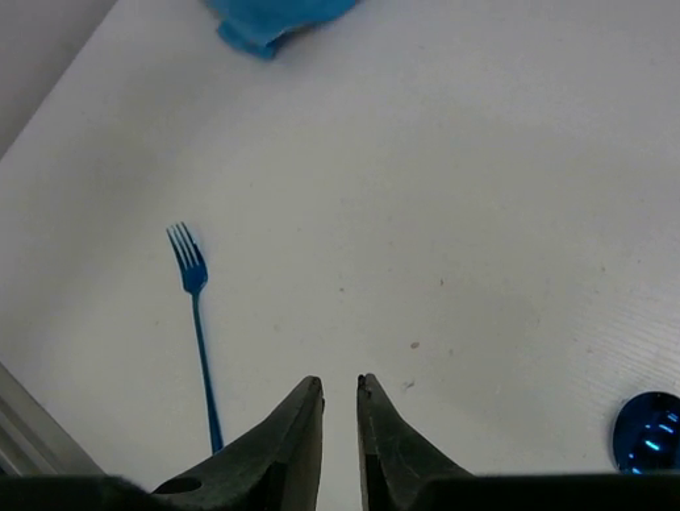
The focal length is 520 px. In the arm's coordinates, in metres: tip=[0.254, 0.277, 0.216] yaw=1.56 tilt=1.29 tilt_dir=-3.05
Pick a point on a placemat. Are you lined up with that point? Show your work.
Placemat: pixel (278, 20)
Where the gripper would land if lowered vertically: (457, 467)
Error right in the picture ≈ -0.120 m
Error up in the picture ≈ 0.389 m
Picture right, in the arm's axes = (cos(yaw), sin(yaw)) = (cos(1.56), sin(1.56)) = (0.011, 1.000)
Picture up, in the arm's axes = (-sin(yaw), cos(yaw)) = (-1.000, 0.011)
Move = error right × picture right + error up × picture up = -0.120 × (0.011, 1.000) + 0.389 × (-1.000, 0.011) = (-0.390, -0.116) m
Goal = tip + move = (0.254, 0.277) + (-0.390, -0.116) = (-0.136, 0.161) m
Length of the move = √((-0.390)² + (-0.116)²) = 0.407 m
Lined up (within 0.02 m)? 0.407 ≥ 0.02, so no
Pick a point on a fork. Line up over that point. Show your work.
Fork: pixel (197, 329)
Where the gripper would land if lowered vertically: (457, 467)
Error right in the picture ≈ -0.193 m
Error up in the picture ≈ 0.113 m
Picture right, in the arm's axes = (cos(yaw), sin(yaw)) = (cos(1.56), sin(1.56)) = (0.011, 1.000)
Picture up, in the arm's axes = (-sin(yaw), cos(yaw)) = (-1.000, 0.011)
Move = error right × picture right + error up × picture up = -0.193 × (0.011, 1.000) + 0.113 × (-1.000, 0.011) = (-0.115, -0.192) m
Goal = tip + move = (0.254, 0.277) + (-0.115, -0.192) = (0.139, 0.085) m
Length of the move = √((-0.115)² + (-0.192)²) = 0.224 m
Lined up before moving (within 0.02 m)? 0.224 ≥ 0.02, so no
